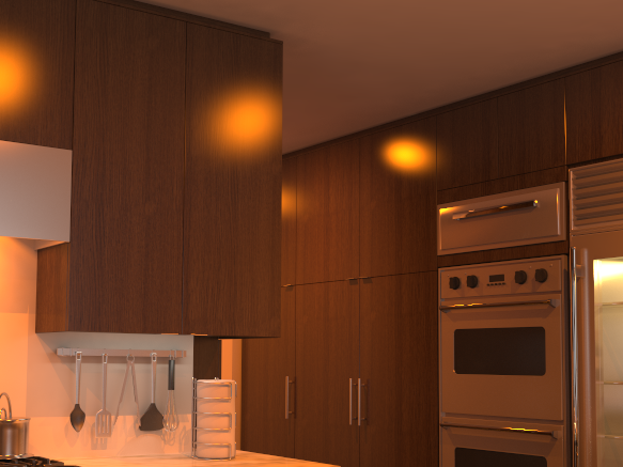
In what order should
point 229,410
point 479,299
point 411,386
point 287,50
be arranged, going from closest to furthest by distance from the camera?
point 229,410
point 287,50
point 479,299
point 411,386

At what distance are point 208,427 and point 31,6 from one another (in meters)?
1.61

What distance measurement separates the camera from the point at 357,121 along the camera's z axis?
5244mm

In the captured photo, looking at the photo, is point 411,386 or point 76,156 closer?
point 76,156

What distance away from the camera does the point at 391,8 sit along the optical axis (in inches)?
142

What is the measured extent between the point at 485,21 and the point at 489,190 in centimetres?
104

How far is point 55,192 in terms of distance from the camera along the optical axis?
10.4ft

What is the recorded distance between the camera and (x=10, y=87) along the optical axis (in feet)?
10.2

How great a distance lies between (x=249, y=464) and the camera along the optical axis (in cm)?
331

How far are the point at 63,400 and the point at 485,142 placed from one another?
93.5 inches

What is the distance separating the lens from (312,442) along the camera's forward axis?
5495mm

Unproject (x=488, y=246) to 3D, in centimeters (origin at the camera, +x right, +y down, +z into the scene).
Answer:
(83, 6, 456)

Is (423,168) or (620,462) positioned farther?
(423,168)

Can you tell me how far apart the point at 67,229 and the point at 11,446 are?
751mm

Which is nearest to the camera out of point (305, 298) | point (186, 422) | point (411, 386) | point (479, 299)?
point (186, 422)

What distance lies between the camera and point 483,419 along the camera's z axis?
4.50 metres

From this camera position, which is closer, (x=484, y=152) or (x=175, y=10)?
(x=175, y=10)

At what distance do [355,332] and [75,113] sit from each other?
8.16 feet

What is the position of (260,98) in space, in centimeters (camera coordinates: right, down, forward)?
(-20, -52, 373)

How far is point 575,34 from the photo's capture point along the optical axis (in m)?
3.93

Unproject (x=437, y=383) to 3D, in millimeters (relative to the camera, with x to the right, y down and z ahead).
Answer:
(625, 745, 4749)

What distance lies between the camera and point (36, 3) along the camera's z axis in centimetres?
320

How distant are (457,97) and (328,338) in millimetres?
1556
